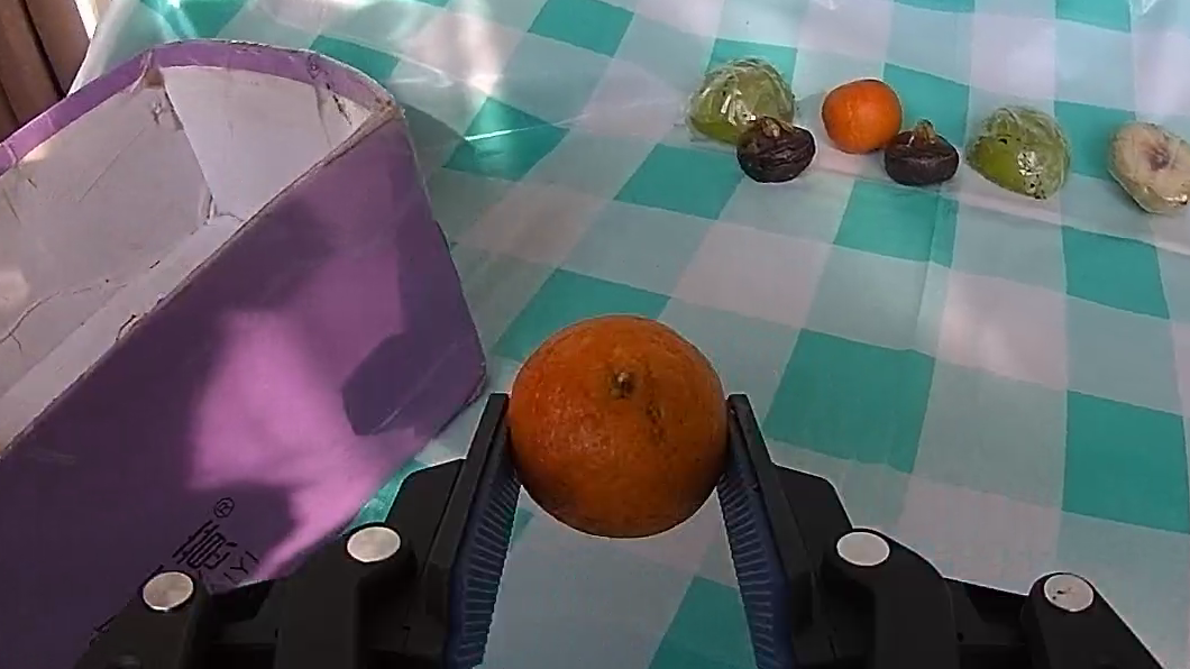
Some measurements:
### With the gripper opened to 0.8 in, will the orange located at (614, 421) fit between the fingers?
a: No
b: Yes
a

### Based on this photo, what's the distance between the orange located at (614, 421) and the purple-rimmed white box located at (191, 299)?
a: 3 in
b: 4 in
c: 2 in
b

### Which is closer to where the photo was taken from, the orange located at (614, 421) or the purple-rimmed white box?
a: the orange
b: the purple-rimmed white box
a

